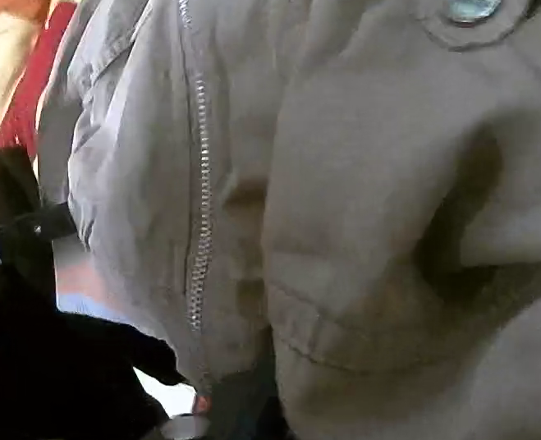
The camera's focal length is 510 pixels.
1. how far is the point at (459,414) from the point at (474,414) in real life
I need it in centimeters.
0.3 cm.
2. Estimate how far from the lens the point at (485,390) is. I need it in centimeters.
8.2 cm.
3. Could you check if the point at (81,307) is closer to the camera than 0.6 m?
Yes.
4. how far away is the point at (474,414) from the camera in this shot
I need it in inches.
3.2 in.
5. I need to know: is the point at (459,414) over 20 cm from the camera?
No.
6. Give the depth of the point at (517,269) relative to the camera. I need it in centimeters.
8.6 cm.
